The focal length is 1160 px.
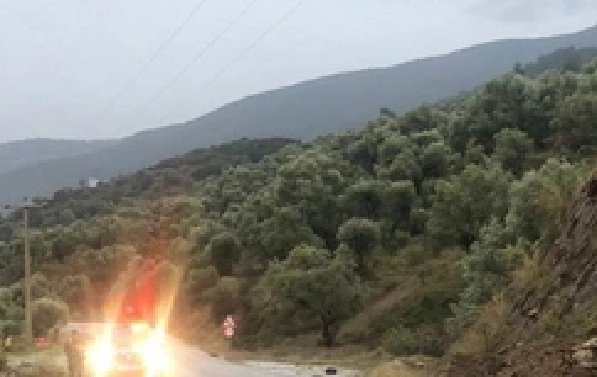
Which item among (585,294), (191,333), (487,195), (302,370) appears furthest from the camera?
(191,333)

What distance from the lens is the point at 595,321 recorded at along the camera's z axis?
1724 cm

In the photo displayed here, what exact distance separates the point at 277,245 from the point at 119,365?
46336 millimetres

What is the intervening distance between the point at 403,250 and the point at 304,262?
324 inches

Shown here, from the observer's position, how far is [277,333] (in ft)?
205

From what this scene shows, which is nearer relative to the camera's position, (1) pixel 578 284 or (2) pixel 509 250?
(1) pixel 578 284

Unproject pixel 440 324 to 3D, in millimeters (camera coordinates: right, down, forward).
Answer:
(5477, 5232, 44325)

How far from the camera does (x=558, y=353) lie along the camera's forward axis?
1616 centimetres

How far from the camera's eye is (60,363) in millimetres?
43183

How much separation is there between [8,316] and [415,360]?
5695 centimetres

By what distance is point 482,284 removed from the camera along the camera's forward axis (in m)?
39.0

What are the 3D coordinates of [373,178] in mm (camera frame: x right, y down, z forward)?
(4944, -636, 75988)

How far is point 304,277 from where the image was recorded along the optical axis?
57.7 metres

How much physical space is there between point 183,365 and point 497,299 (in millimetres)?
14403

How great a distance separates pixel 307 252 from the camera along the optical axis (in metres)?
59.8

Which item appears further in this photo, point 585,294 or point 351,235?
point 351,235

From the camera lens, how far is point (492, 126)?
73145 mm

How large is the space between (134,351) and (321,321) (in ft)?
98.2

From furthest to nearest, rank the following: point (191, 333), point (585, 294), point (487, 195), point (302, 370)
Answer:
point (191, 333)
point (487, 195)
point (302, 370)
point (585, 294)

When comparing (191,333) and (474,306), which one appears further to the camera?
(191,333)

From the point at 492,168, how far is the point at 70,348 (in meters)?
33.4

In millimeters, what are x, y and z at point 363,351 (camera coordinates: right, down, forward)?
(2689, 6709, 47470)

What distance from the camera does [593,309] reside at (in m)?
18.9
